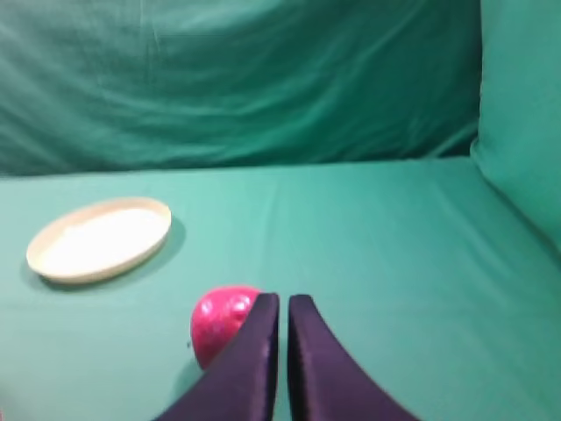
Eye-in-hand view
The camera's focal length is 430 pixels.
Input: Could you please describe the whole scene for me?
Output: A green surface is surrounded by green cloth at the back and on the right. A pink-red round object that looks like an apple rests near two dark gripper fingers, and a shallow cream-coloured round dish sits farther back on the left.
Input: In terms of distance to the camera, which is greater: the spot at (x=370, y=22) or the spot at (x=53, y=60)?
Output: spot at (x=53, y=60)
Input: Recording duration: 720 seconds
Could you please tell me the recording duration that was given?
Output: 720 seconds
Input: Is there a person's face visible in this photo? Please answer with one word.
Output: No
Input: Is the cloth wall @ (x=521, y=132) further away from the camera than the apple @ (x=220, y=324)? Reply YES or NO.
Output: YES
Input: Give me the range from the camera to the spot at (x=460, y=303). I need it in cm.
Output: 43.8
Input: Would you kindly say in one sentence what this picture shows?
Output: The picture shows a gripper's dark fingers near a pink-red round object on a green surface, with a pale shallow dish behind it to the left.
